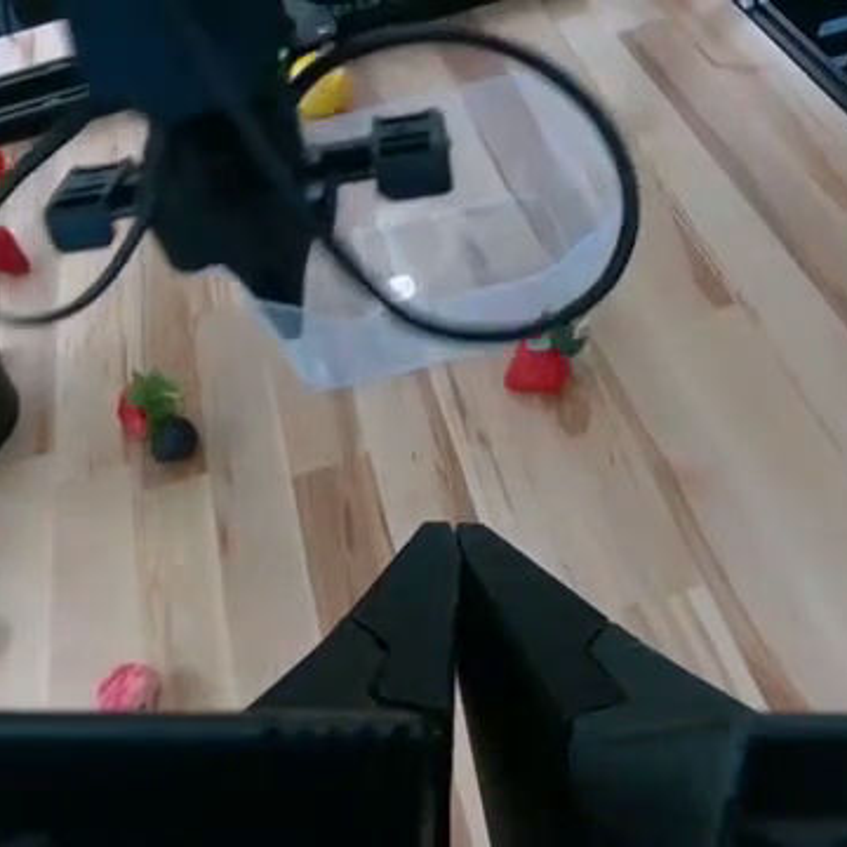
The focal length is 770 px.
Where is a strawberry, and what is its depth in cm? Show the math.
Pixel: (539, 368)
Opposite edges: (531, 391), (556, 330)
Size in the image = sqrt((556 - 531)^2 + (391 - 330)^2) = 66 px
True size: about 3.6 cm
Depth = focal length * true size / size in the image = 770 * 3.6 / 66 = 42.0 cm
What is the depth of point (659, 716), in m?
0.057
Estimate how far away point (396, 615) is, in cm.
7.5
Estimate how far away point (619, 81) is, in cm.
54.0
